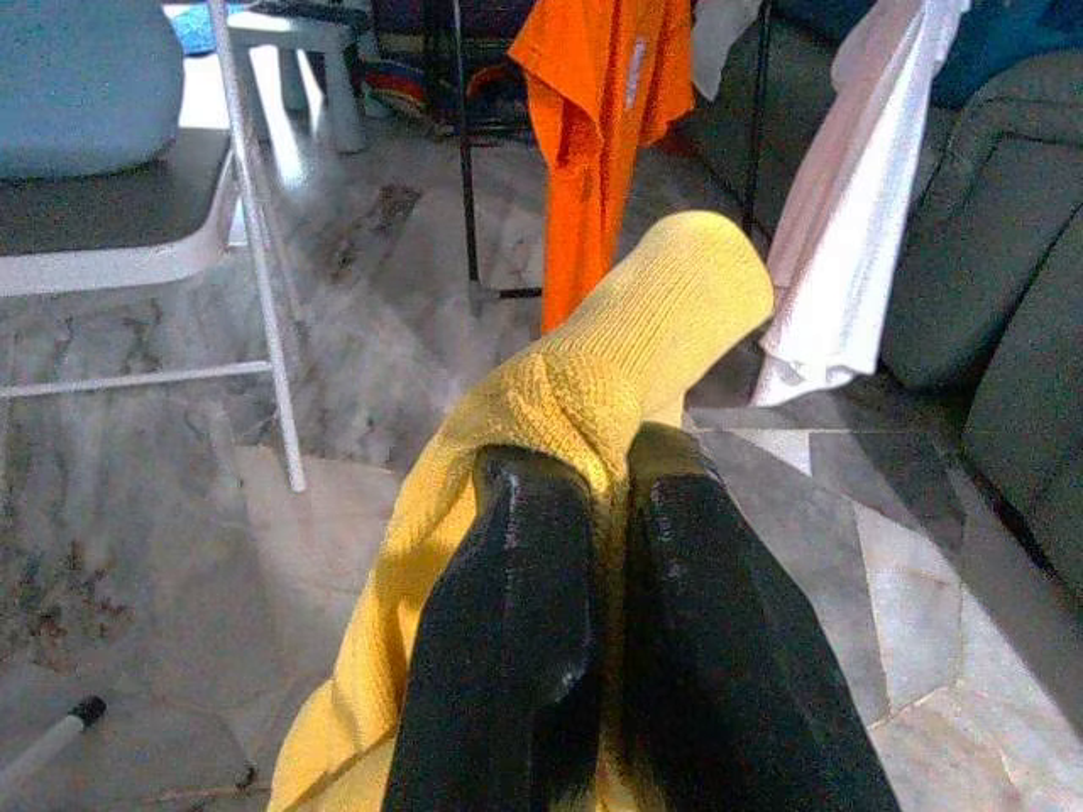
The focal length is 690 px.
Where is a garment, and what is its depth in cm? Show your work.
Location: (836, 244)
Endpoints: (792, 185), (906, 214)
Apparent size = √((906 − 792)² + (214 − 185)²) = 118 px
True size ≈ 13.6 cm
Depth = focal length × true size / apparent size = 690 × 13.6 / 118 = 79.5 cm
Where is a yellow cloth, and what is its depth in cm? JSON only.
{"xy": [572, 398], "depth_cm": 7.8}
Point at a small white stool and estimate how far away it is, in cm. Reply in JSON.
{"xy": [335, 41], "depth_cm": 147.2}
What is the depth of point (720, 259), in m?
0.097
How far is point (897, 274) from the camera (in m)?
1.099
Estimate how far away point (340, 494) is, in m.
0.947
